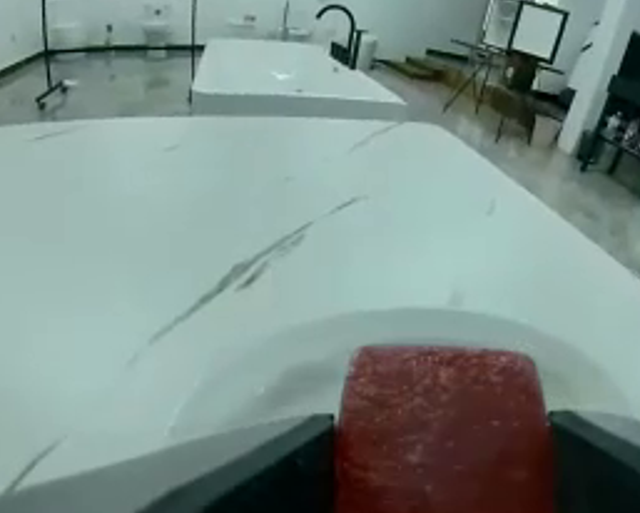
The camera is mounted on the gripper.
Q: Straight-line distance, the surface at (608, 135) to the white plate at (232, 389), in cm? Roughly is fine.
A: 367 cm
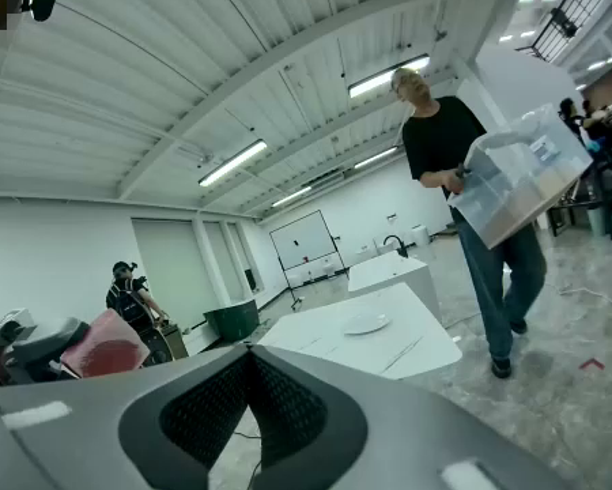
Q: Straight-line distance, the plate at (366, 324) to the surface at (174, 124), in cm? Roughly is fine.
A: 265 cm
